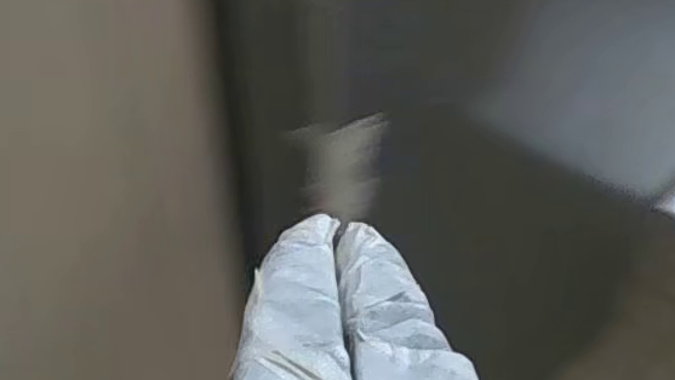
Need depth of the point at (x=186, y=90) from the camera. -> Somewhere near 0.54 m.
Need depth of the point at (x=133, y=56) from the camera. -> Somewhere near 0.51 m.
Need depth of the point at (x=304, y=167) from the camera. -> Somewhere near 0.59 m.
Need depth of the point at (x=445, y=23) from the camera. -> Somewhere near 0.61 m.
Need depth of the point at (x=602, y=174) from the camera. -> Somewhere near 0.96 m.
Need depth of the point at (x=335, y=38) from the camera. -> Somewhere near 0.55 m.
